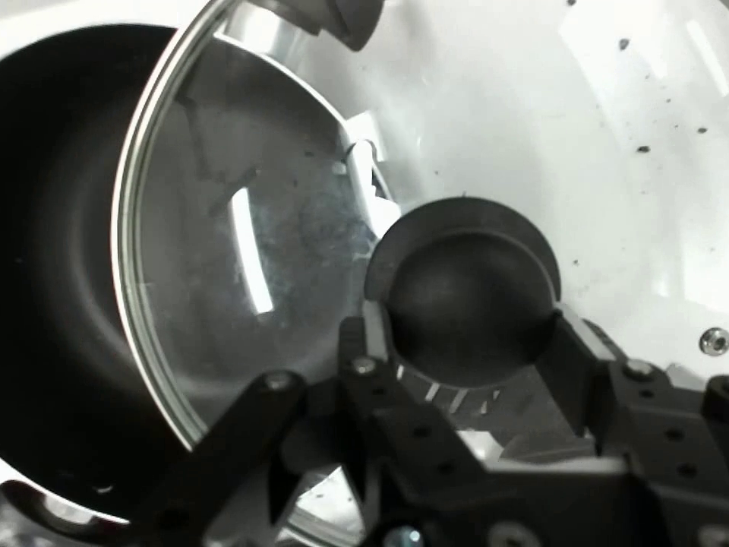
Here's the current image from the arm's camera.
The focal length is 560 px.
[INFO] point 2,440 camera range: 12.1 inches
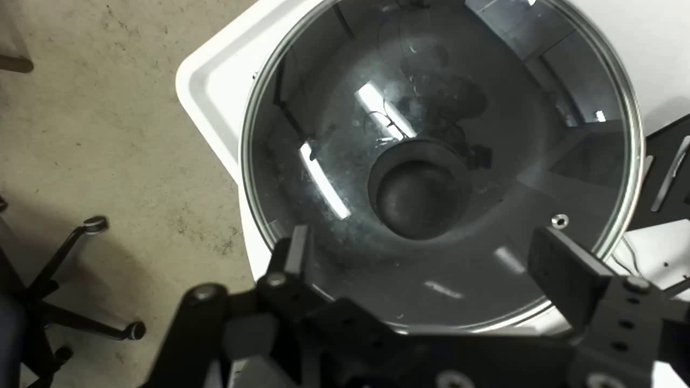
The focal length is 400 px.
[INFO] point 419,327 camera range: 11.4 inches
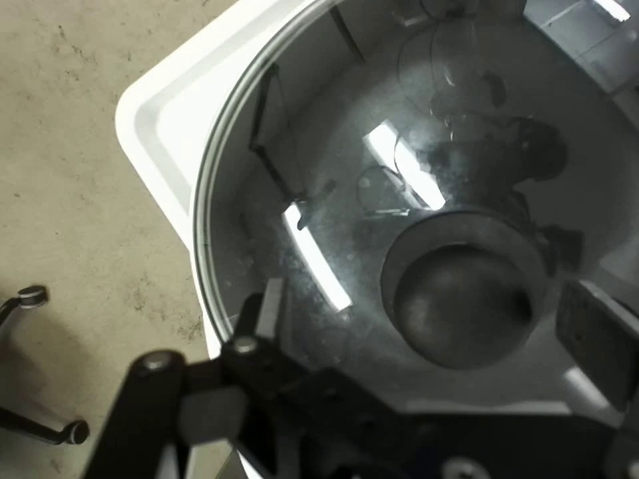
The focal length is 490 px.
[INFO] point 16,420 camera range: 57.6 inches
